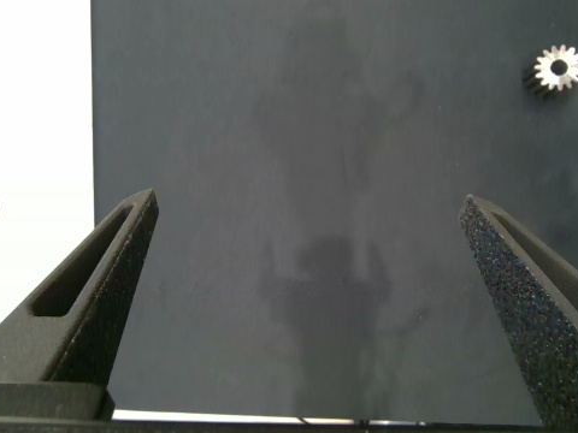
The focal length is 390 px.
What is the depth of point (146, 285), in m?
0.438
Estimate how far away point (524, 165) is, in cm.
38.9
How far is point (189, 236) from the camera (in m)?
0.432
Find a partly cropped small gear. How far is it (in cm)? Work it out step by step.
Position in the image: (556, 71)
Edge pixels: (538, 57), (571, 85)
Size in the image = sqrt((571 - 538)**2 + (85 - 57)**2) = 43 px
True size ~ 4.0 cm
Depth = focal length * true size / size in the image = 390 * 4.0 / 43 = 36.3 cm
